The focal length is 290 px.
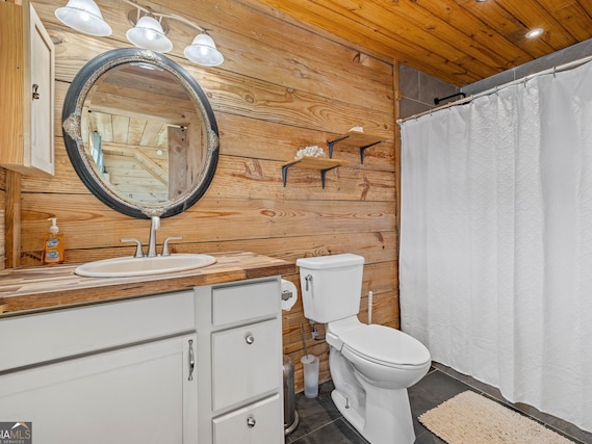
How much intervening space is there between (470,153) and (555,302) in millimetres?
950

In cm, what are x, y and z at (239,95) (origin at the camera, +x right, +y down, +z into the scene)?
(-31, -69, 157)

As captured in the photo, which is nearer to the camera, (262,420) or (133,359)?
(133,359)

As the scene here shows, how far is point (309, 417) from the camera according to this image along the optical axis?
1567mm

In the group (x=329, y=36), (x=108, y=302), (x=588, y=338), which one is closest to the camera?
(x=108, y=302)

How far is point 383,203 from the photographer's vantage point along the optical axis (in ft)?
7.23

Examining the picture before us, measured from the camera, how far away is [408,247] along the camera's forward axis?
7.14 feet

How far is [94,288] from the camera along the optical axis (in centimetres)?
76

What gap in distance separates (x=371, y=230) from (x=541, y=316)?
41.7 inches

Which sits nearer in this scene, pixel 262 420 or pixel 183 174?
pixel 262 420

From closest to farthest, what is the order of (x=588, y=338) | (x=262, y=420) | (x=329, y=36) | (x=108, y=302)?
(x=108, y=302) → (x=262, y=420) → (x=588, y=338) → (x=329, y=36)

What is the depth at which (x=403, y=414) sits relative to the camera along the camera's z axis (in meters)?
1.32

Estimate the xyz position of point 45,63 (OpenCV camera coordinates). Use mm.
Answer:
(-900, -567, 1035)

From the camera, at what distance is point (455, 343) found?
192 cm

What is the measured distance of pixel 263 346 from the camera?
3.47 ft

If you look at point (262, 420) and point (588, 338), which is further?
point (588, 338)

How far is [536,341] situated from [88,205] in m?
2.32

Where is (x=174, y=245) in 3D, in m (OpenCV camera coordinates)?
(-0.58, 0.11, 1.37)

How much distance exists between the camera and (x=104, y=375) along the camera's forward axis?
802mm

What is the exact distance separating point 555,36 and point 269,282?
2.47 meters

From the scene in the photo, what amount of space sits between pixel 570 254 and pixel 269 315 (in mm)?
1531

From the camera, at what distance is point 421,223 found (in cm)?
210

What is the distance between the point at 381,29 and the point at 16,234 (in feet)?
7.20
